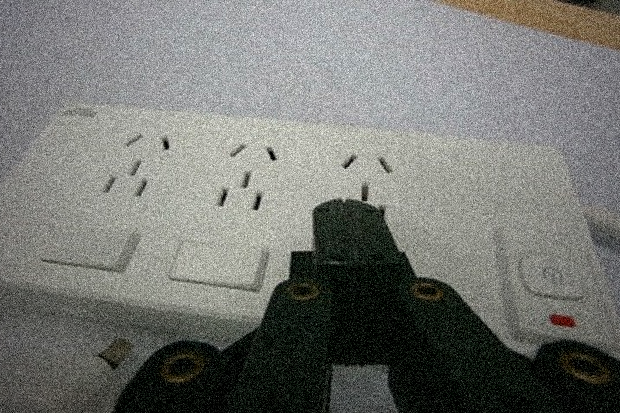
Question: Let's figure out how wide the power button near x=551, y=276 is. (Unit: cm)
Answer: 1.8cm.

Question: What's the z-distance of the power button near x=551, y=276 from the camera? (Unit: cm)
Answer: 11.4cm.

